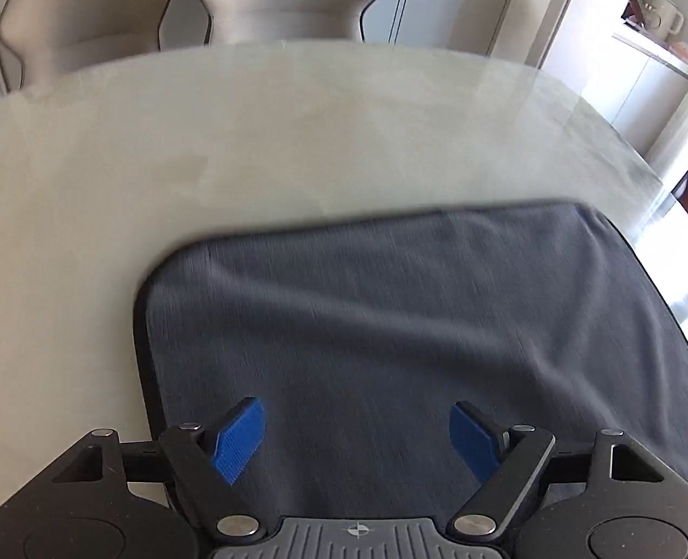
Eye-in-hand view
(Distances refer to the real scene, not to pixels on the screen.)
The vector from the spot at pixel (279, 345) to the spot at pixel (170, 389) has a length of 0.052 m.
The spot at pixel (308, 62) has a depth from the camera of 0.366 m.
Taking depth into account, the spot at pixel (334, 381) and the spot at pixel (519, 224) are 0.166 m apart.
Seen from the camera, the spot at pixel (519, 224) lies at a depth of 0.248 m.
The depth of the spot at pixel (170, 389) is 0.154 m.
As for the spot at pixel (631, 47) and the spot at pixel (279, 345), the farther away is the spot at pixel (631, 47).
